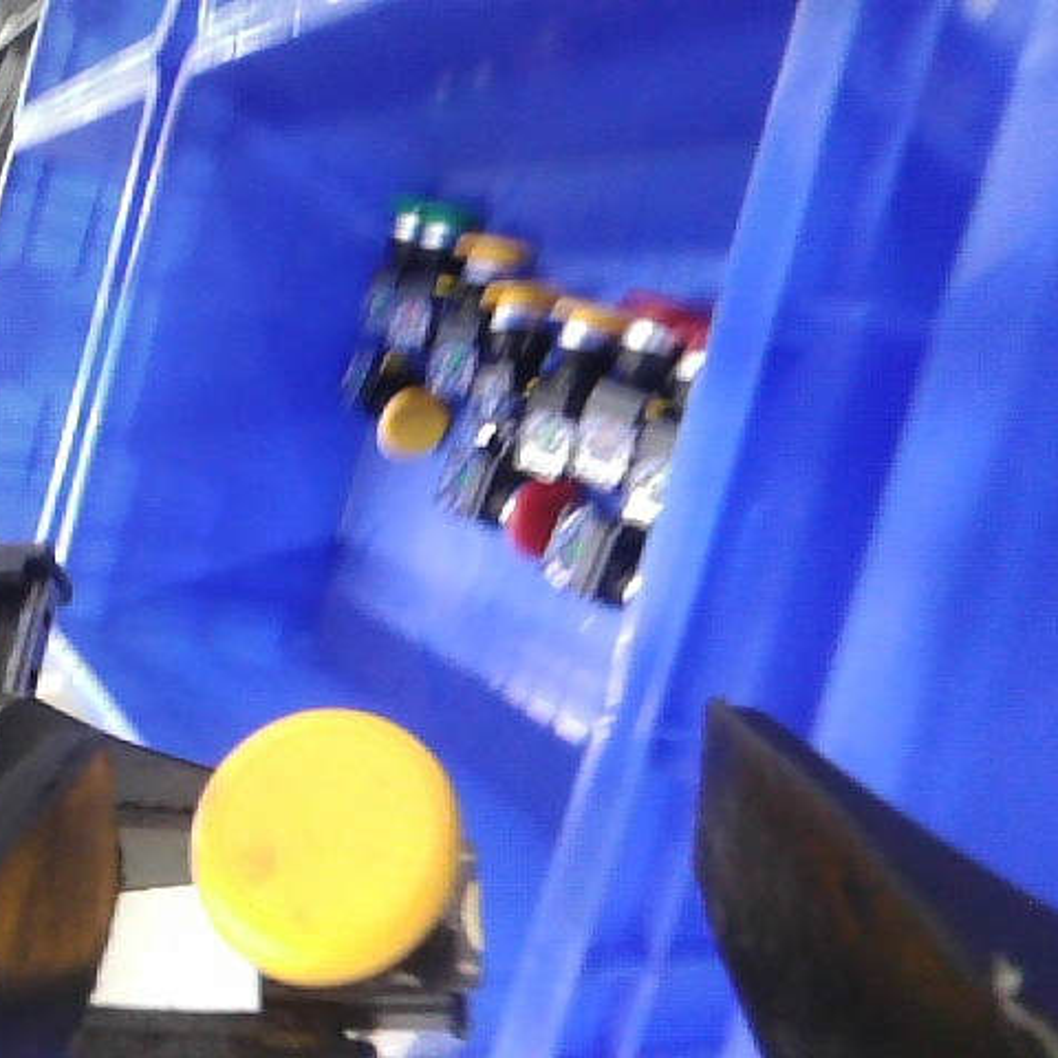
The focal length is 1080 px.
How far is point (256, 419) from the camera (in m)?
0.598
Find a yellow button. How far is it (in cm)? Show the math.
Position in the image: (329, 838)
Opposite edges: (230, 942), (425, 748)
Apparent span = sqrt((425 - 230)^2 + (942 - 748)^2) = 275 px
Real span: about 3.4 cm
Distance = focal length * real span / apparent span = 1080 * 3.4 / 275 = 13.4 cm
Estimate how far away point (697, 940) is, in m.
0.232
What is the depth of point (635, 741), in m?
0.217
